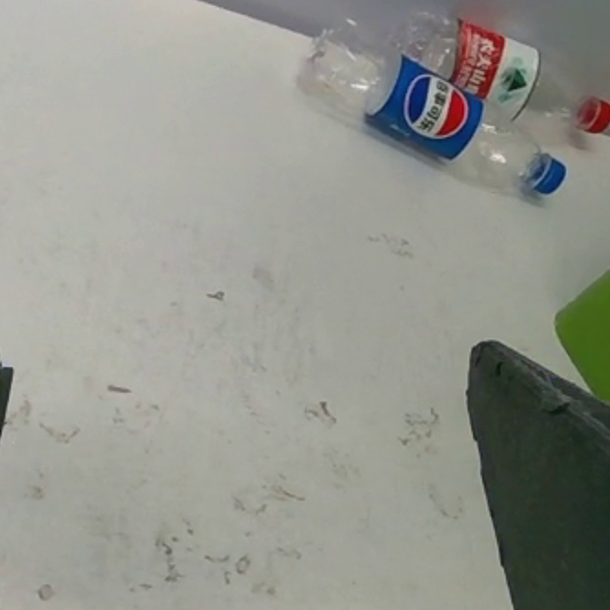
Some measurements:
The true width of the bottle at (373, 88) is 57 millimeters.
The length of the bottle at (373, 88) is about 229 millimeters.
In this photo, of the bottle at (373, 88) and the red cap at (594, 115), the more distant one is the red cap.
